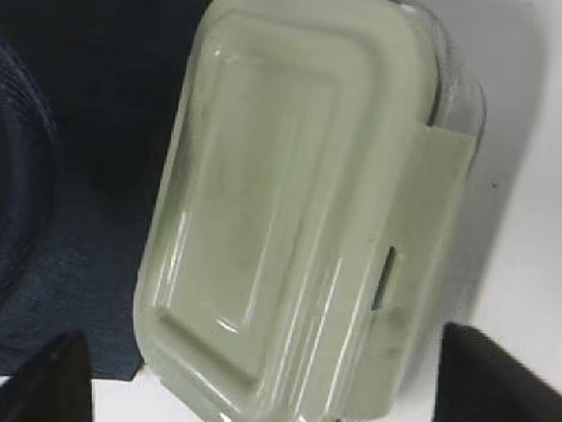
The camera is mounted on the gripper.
Q1. Locate any box and estimate the distance from the camera (centimetres). Write "n/a" for anything that's not in the picture.
A1. column 294, row 201, 19 cm

Q2. How far away does pixel column 548, row 38 sit from the point where this was shot?
A2. ~21 cm

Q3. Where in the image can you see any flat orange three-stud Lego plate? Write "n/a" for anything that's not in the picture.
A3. n/a

